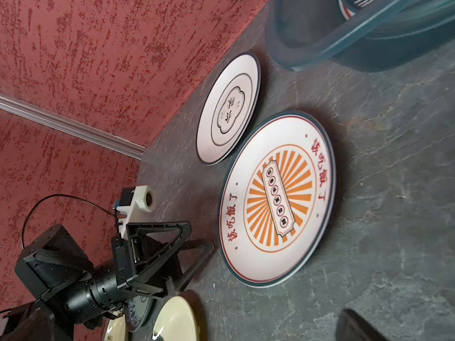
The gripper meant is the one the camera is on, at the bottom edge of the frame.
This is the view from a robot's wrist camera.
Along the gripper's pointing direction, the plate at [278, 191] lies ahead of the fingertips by 20.9 cm.
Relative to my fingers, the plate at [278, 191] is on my right.
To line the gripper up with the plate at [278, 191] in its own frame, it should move 10.2 cm right and 8.1 cm down.
